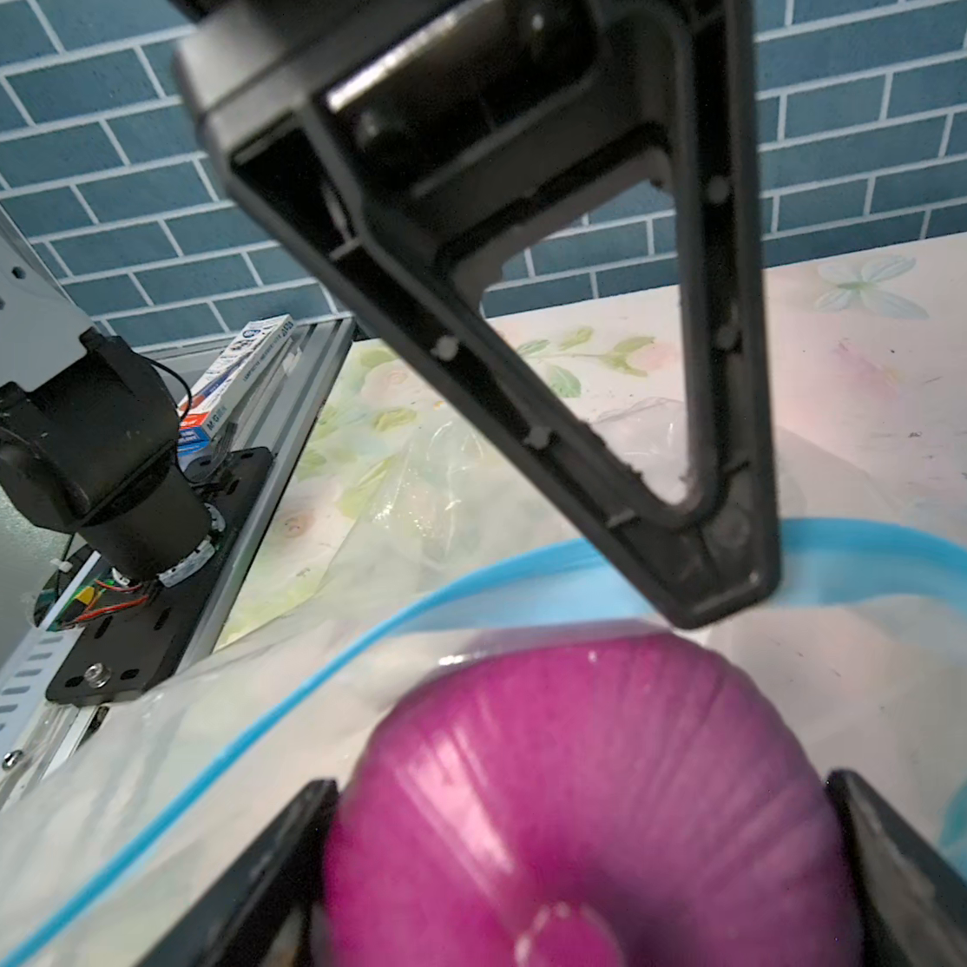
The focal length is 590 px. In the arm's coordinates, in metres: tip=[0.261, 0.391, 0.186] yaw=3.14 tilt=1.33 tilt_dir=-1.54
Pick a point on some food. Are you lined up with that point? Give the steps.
Food: at (584, 809)
Spot straight below the gripper: (566, 806)
Offset right in the image ~ 0.006 m
Offset up in the image ~ -0.013 m
Image right, in the arm's axes = (cos(yaw), sin(yaw)) = (cos(3.14), sin(3.14)) = (-1.000, 0.002)
Image up, in the arm's axes = (-sin(yaw), cos(yaw)) = (-0.002, -1.000)
Move = offset right * image right + offset up * image up = 0.006 * (-1.000, 0.002) + (-0.013) * (-0.002, -1.000) = (-0.006, 0.013) m
Target = tip + move = (0.261, 0.391) + (-0.006, 0.013) = (0.255, 0.404) m
Length of the move = sqrt((-0.006)**2 + 0.013**2) = 0.014 m
Lined up (within 0.02 m)? 0.014 < 0.02, so yes
